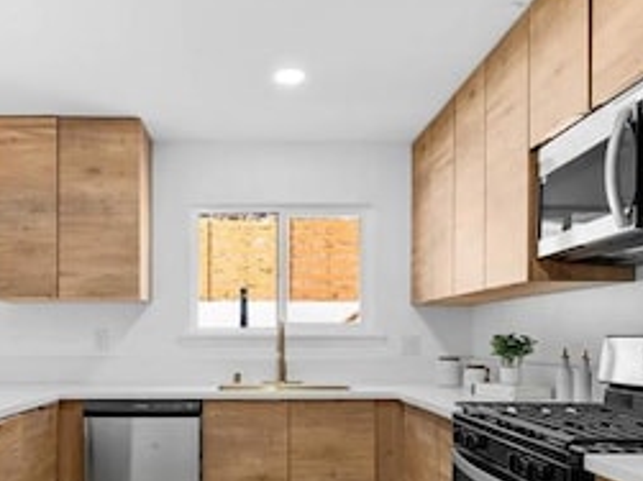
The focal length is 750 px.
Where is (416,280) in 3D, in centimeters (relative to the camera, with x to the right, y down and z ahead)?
(53, 25, 440)

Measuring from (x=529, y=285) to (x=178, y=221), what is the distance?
2236 millimetres

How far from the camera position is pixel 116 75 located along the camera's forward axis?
11.2 ft

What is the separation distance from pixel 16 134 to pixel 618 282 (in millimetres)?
2956

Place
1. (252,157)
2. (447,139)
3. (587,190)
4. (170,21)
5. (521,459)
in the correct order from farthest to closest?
(252,157) → (447,139) → (170,21) → (587,190) → (521,459)

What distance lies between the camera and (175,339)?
171 inches

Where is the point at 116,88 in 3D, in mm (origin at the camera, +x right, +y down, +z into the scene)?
(-965, -687, 3566)

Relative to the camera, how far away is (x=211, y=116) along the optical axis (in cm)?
402

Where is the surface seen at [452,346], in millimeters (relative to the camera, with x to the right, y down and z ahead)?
(759, 650, 4477)

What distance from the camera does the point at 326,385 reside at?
429 cm

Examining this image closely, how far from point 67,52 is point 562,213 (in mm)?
2033

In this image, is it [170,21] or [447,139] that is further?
[447,139]

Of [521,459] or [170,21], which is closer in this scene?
[521,459]

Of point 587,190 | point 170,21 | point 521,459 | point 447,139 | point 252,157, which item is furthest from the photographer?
point 252,157

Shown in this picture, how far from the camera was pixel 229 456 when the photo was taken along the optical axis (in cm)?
362

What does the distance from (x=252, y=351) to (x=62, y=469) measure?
1314mm

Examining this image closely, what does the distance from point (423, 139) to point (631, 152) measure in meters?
2.34

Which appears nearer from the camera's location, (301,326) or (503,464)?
(503,464)

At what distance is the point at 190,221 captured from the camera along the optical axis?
14.6ft

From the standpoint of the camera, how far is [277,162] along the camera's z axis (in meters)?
4.56

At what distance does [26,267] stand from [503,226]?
239 centimetres

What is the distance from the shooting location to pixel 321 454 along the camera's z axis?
3660 mm

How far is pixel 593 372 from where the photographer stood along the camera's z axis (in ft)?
9.73
